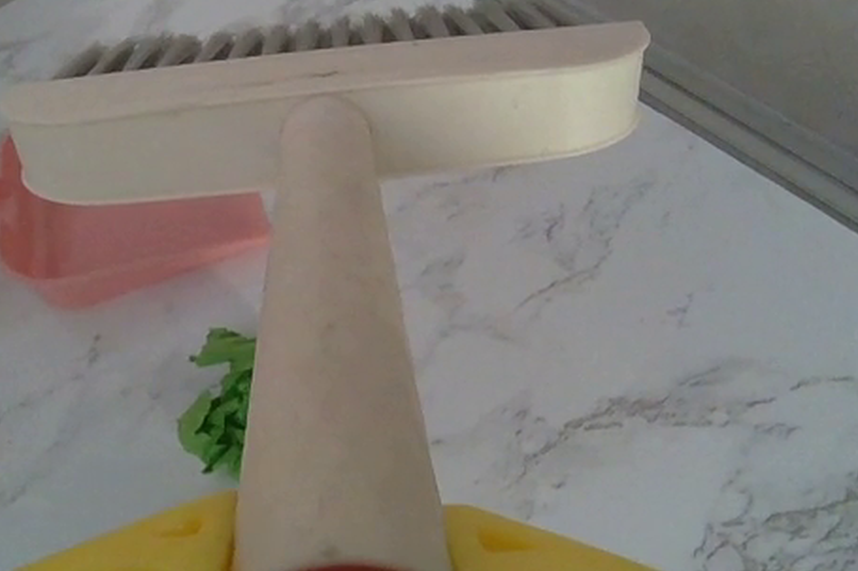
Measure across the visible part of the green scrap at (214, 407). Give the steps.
Physical size: about 5.8 cm
Opposite edges: (206, 472), (224, 328)
Size in the image = sqrt((224 - 206)^2 + (472 - 328)^2) = 145 px
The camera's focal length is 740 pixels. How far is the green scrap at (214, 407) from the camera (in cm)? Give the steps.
Distance from the camera = focal length * physical size / size in the image = 740 * 5.8 / 145 = 29.6 cm
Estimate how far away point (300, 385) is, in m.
0.088
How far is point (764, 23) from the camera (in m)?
0.344
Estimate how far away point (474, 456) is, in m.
0.264
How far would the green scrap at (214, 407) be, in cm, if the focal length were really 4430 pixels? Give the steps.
Distance from the camera = focal length * physical size / size in the image = 4430 * 5.8 / 145 = 177.2 cm
